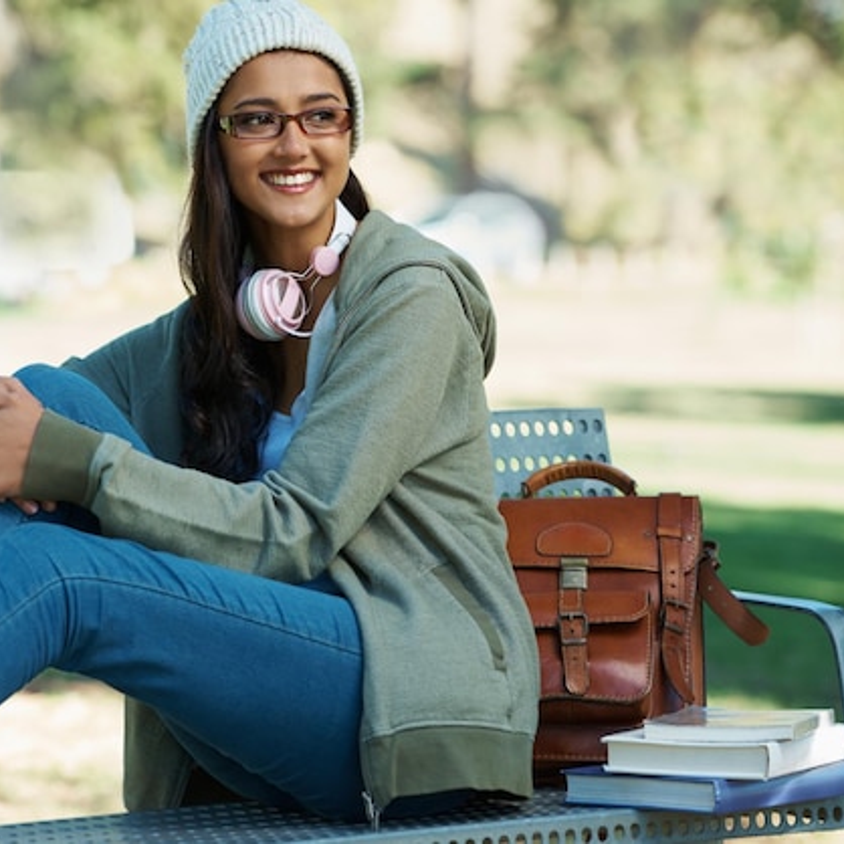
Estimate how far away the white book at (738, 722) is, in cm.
623.2
